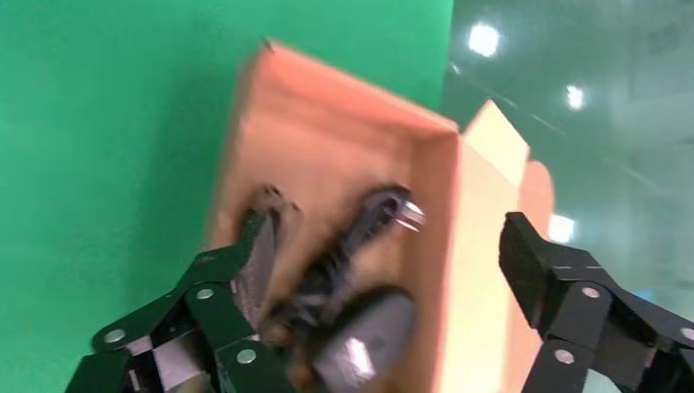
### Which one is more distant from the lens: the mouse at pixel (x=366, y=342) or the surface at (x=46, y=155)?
mouse at pixel (x=366, y=342)

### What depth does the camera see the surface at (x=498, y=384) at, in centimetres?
47.2

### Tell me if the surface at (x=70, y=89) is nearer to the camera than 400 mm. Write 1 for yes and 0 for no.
1

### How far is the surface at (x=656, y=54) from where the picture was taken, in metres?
1.895

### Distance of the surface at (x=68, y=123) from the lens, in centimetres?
24.9

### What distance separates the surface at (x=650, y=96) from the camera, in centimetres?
183.1

